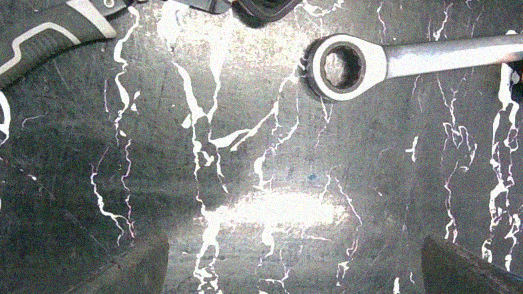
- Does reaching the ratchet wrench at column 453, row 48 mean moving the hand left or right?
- Right
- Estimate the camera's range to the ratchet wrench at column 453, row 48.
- 26.7 centimetres
